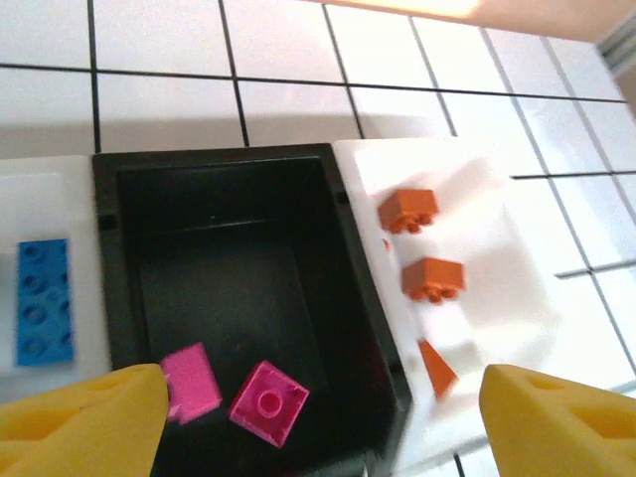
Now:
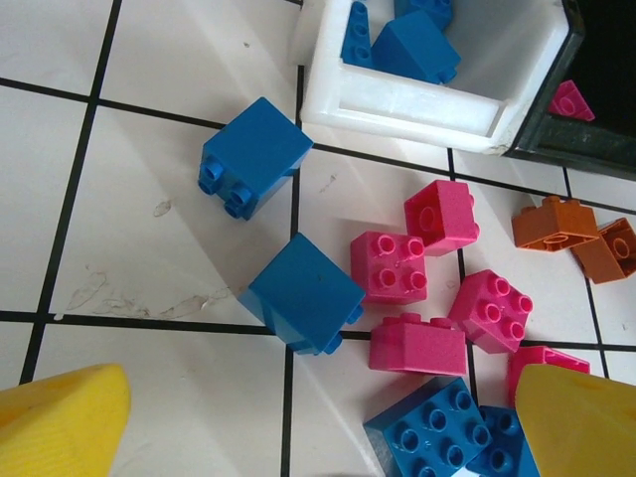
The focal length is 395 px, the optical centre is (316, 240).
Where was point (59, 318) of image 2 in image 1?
out of view
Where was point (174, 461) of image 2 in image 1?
out of view
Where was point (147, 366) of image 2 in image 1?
out of view
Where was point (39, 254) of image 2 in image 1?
out of view
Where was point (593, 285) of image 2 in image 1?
out of view
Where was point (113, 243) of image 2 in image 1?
out of view
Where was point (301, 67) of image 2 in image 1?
out of view
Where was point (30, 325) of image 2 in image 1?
out of view
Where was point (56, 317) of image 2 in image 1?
out of view
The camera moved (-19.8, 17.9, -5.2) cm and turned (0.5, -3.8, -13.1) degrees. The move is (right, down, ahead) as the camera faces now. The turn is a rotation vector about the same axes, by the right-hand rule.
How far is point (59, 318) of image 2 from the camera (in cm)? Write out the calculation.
Match in image 1: out of view, so can't triangulate
Depth ≈ 15.2 cm
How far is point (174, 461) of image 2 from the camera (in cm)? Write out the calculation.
Match in image 1: out of view, so can't triangulate
Depth ≈ 15.1 cm
